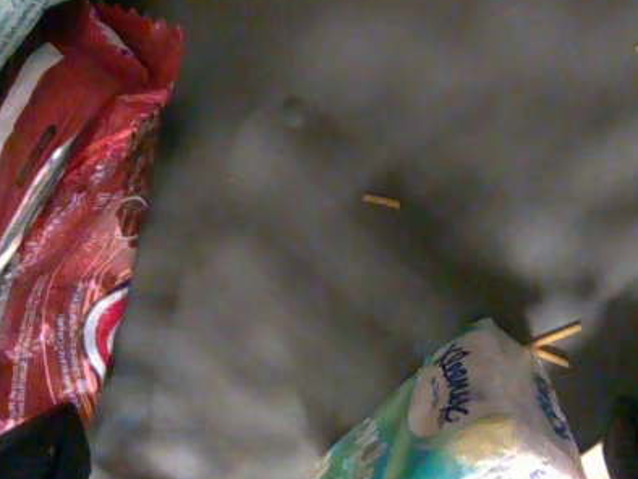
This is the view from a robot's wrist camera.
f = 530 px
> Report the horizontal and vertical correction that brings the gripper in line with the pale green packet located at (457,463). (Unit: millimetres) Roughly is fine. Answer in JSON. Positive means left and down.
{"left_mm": -23, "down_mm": 13}
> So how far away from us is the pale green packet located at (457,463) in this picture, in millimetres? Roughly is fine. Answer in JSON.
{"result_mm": 104}
